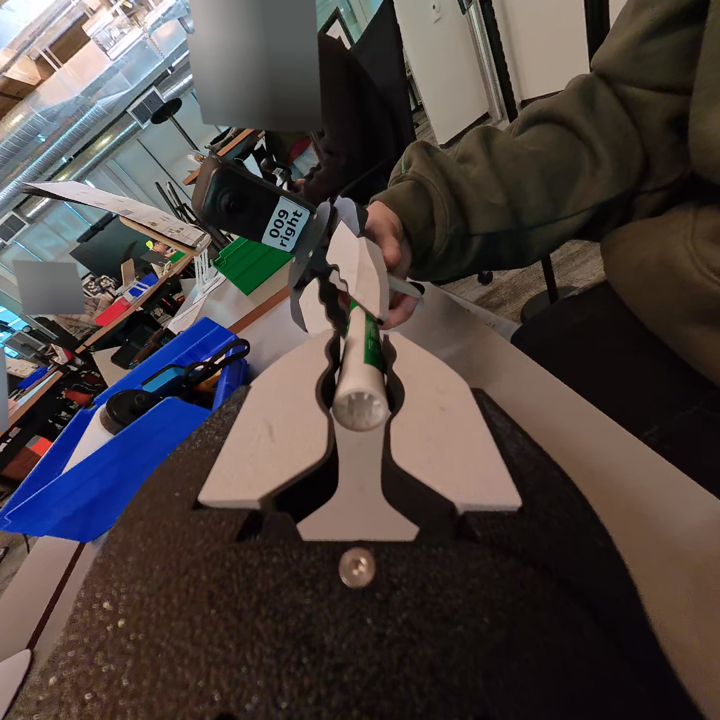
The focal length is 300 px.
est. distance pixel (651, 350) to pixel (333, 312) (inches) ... 9.1
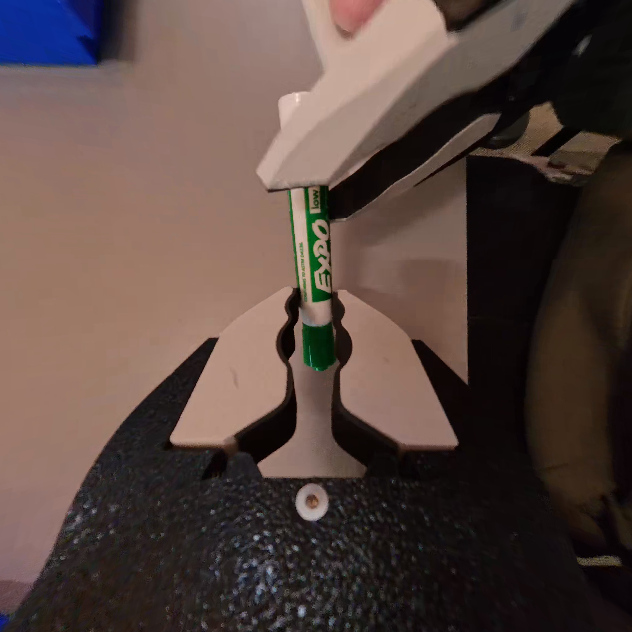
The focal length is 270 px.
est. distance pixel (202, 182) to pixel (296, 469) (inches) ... 9.4
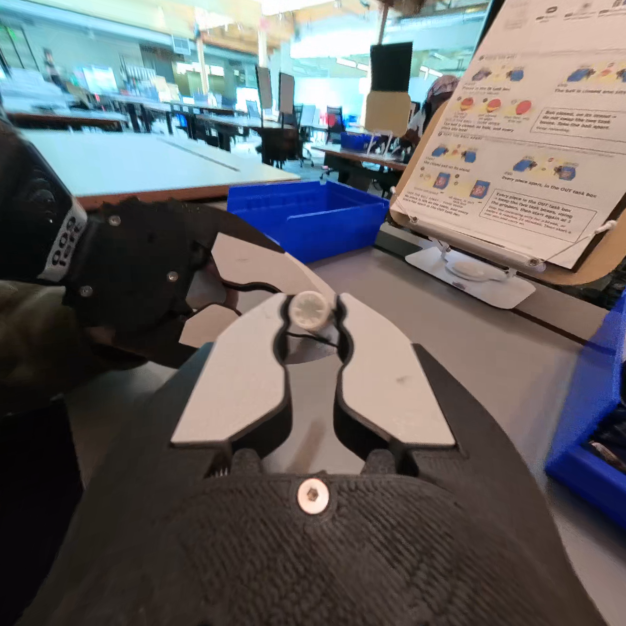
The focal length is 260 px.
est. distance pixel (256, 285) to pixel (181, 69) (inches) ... 276.3
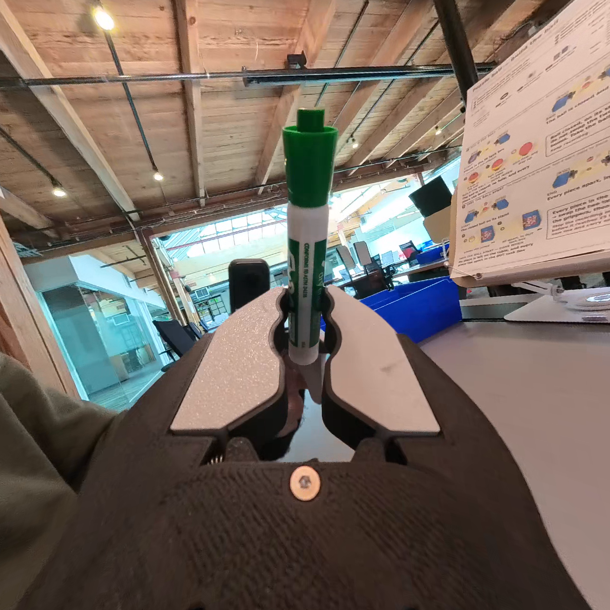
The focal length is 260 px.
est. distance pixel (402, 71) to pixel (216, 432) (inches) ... 177.8
